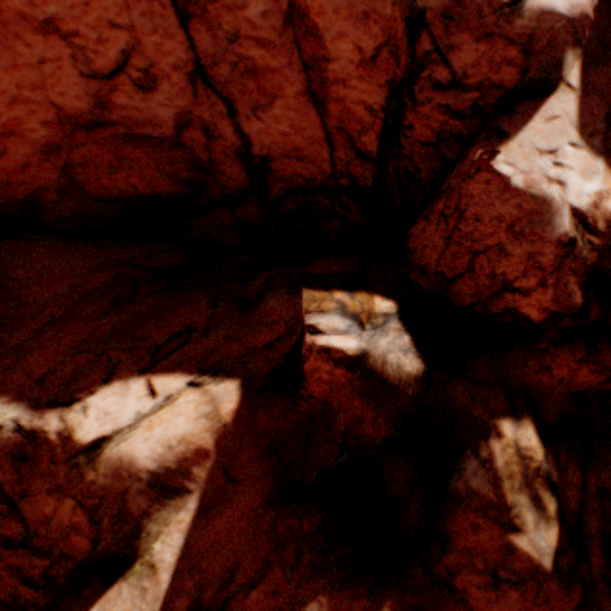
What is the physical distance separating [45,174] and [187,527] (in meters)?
12.6

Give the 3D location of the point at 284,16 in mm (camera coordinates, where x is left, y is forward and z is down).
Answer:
(507, 18430, -8556)

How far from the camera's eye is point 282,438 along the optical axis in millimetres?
15362

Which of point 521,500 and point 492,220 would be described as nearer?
point 521,500

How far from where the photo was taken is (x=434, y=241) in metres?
16.2

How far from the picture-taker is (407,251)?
56.1ft

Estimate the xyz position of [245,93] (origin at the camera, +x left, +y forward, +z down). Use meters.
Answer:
(1.72, 19.56, -6.60)

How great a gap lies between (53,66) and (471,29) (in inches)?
494

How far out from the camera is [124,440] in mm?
14526

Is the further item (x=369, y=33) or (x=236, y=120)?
(x=236, y=120)

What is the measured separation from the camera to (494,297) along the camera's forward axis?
14700mm

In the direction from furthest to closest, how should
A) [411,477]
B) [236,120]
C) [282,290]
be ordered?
[236,120] → [282,290] → [411,477]

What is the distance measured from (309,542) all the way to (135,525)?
3750 millimetres

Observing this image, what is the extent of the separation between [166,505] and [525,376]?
8.70m

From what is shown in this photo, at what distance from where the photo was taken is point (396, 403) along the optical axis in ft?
44.8

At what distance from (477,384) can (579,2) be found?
1154 centimetres

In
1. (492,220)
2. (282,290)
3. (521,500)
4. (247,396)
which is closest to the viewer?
(521,500)

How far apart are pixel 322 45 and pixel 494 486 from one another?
13.0m

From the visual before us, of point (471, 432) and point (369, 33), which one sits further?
point (369, 33)

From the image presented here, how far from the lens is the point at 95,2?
1905cm

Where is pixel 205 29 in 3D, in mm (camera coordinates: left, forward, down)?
(2885, 19174, -8339)

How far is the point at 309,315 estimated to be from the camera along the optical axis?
14821 mm

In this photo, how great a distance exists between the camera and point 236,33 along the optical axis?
19.0 meters
